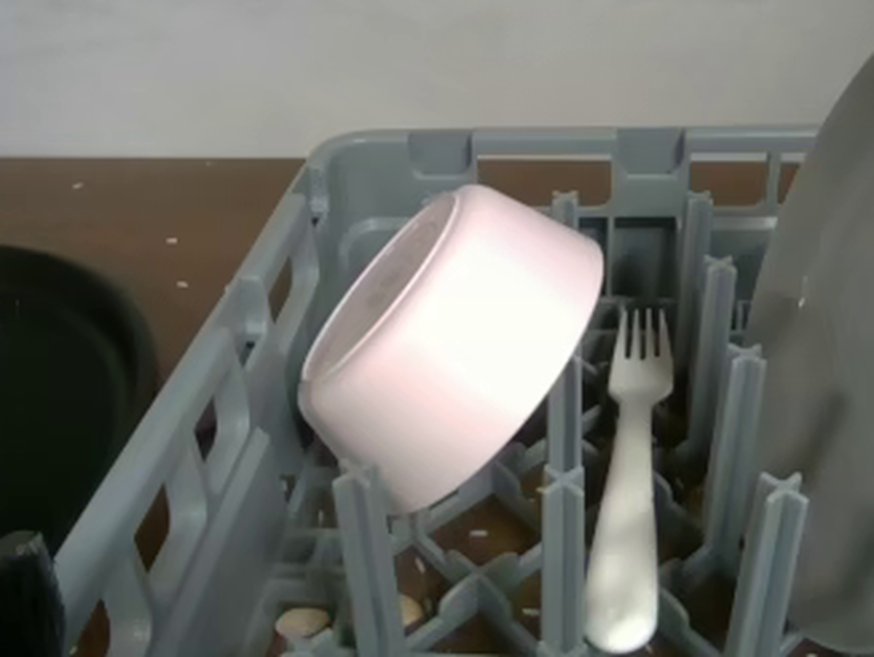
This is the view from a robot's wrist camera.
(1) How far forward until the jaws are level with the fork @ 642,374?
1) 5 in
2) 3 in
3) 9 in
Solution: 3) 9 in
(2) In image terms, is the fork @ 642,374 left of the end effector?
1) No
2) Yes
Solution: 1) No
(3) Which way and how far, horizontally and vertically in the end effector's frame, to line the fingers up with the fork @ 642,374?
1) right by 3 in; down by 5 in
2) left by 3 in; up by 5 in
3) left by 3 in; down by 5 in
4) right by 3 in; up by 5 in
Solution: 1) right by 3 in; down by 5 in
